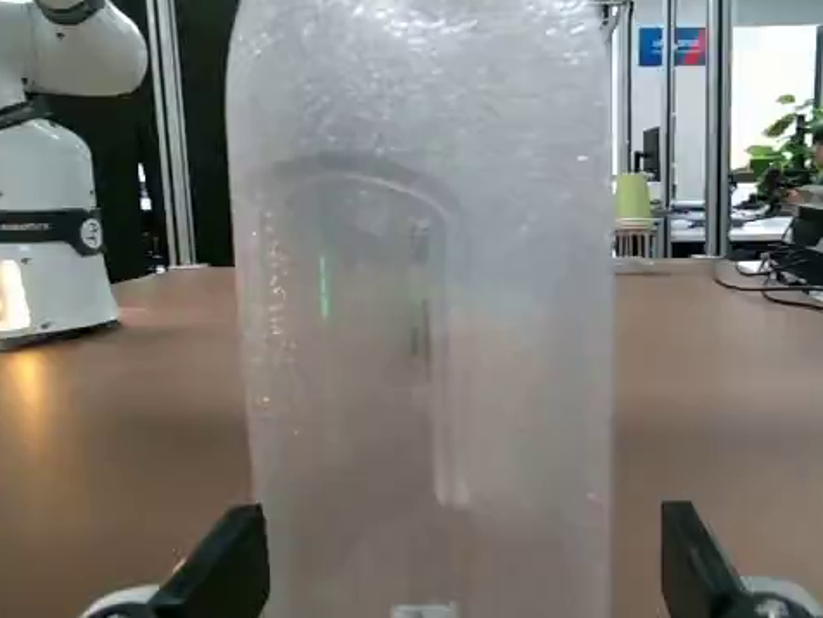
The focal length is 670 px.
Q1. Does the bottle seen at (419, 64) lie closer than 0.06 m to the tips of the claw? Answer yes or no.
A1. No.

